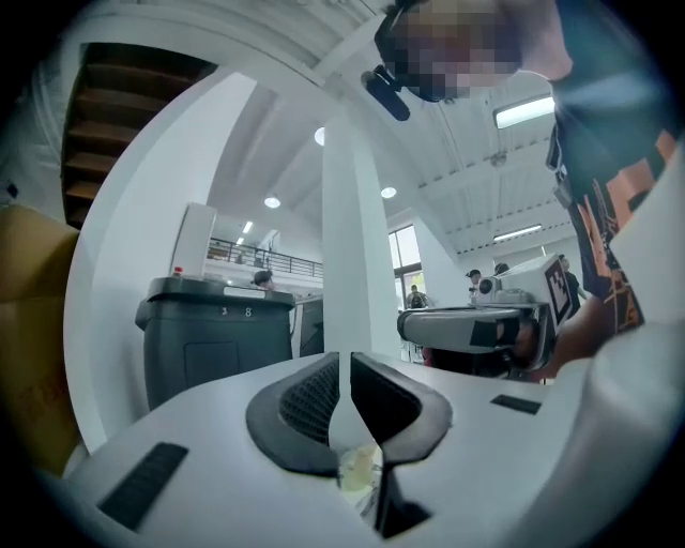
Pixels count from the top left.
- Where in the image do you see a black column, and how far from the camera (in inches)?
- I can't see the black column here.
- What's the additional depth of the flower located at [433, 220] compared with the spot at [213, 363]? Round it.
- No flower in view, so I can't say.
- Quick one: the spot at [252, 318] or the white column located at [352, 246], which is farther out from the camera?
- The white column located at [352, 246]
